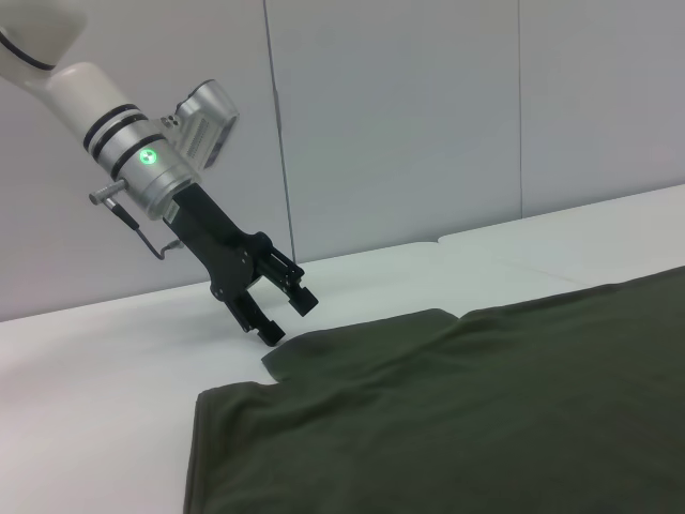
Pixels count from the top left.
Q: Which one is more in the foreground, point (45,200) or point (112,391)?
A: Between point (45,200) and point (112,391), the one that comes first in depth is point (112,391).
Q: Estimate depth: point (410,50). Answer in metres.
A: From where the picture was taken, point (410,50) is about 0.886 meters away.
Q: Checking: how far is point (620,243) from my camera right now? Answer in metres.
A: Point (620,243) sits 0.825 meters from the camera.
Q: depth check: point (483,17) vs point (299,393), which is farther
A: When point (483,17) and point (299,393) are compared by camera distance, the farther is point (483,17).
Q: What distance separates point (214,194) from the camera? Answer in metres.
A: In camera coordinates, point (214,194) has a depth of 0.814 meters.
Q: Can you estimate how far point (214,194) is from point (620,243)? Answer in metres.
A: The Euclidean distance from point (620,243) to point (214,194) measures 0.515 meters.
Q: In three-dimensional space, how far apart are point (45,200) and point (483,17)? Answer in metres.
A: Between point (45,200) and point (483,17), the distance is 0.627 meters.
